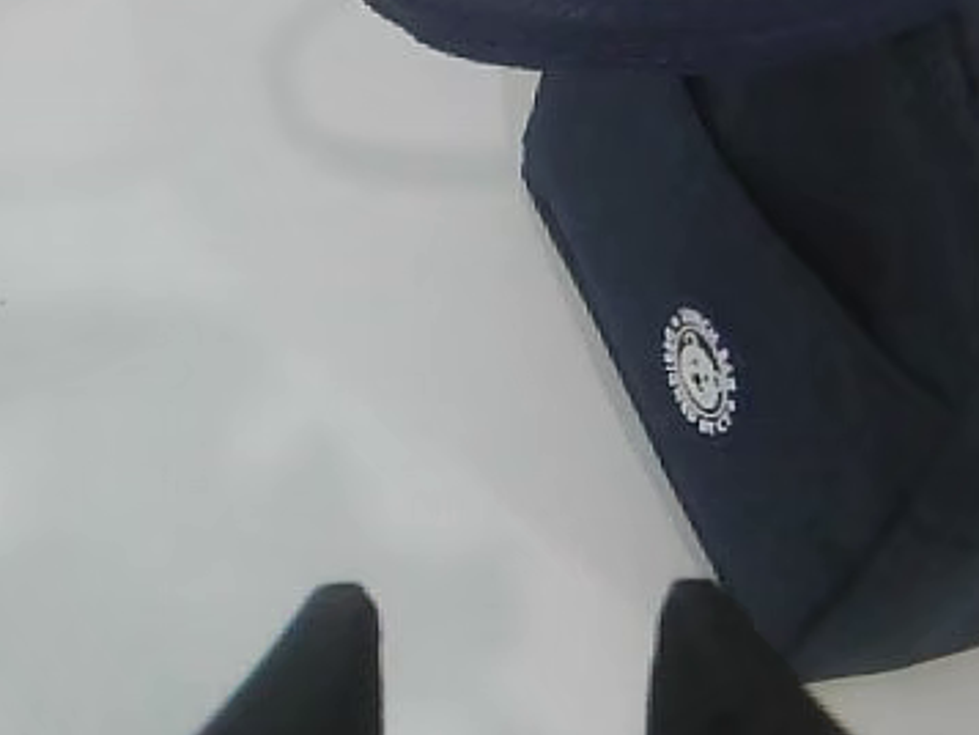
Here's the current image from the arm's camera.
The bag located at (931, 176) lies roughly 7 inches from the fingertips.
